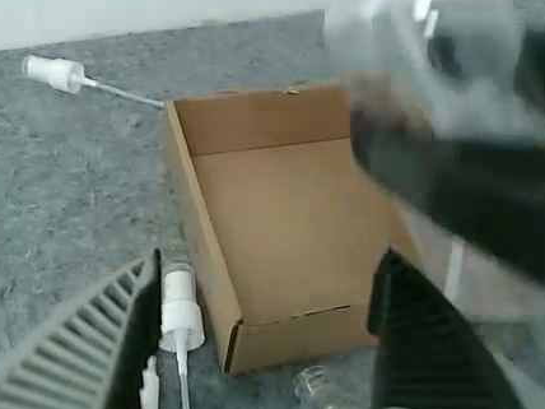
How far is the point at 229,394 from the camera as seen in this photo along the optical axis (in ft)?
0.966

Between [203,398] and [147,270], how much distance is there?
19.0 centimetres

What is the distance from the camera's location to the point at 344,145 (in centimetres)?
45.1

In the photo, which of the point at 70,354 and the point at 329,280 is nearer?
the point at 70,354

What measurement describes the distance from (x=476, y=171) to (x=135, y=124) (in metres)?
0.376

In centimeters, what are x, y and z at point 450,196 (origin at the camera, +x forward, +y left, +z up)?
(13.1, -3.9, 0.2)

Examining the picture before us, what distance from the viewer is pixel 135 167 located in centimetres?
42.6

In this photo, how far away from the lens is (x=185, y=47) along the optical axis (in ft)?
1.817

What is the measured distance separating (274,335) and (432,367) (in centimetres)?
20.4

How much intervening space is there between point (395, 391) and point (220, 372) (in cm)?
23.1

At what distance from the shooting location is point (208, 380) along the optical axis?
298mm

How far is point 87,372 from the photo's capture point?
3.53 inches

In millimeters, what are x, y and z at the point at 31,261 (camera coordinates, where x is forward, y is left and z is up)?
(342, 147, -35)

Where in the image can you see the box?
(279, 212)

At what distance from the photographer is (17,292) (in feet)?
1.067

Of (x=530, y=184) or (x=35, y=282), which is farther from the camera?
(x=35, y=282)

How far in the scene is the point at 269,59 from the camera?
0.569 m

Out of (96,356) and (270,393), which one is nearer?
(96,356)
